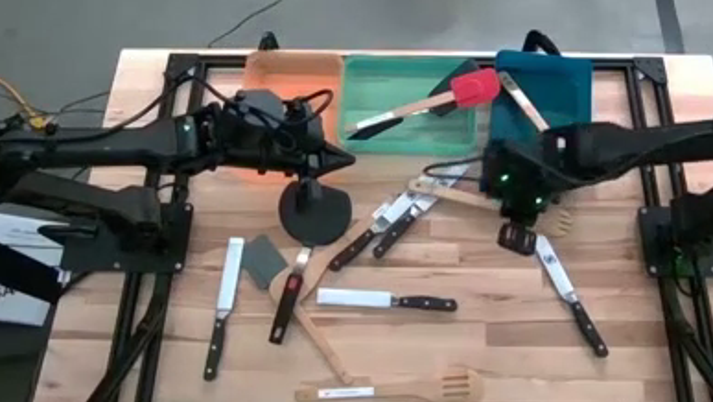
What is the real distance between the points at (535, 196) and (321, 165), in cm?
31.0
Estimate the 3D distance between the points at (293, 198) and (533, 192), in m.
0.342
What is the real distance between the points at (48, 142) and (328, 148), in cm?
36.2
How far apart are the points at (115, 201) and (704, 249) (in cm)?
91.5
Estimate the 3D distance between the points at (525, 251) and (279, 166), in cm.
37.6
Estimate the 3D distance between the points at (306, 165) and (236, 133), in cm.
12.4
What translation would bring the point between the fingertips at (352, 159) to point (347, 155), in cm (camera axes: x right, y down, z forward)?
-0.8, -0.6, -1.1
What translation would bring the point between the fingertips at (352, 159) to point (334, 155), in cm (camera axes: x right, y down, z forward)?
-2.5, -0.6, -2.9
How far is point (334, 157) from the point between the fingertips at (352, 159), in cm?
4.0
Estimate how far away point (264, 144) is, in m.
0.816
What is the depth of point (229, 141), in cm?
76.9
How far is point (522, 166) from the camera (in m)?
0.773
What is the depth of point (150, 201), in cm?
92.3
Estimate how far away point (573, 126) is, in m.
0.753
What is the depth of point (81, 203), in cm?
82.3
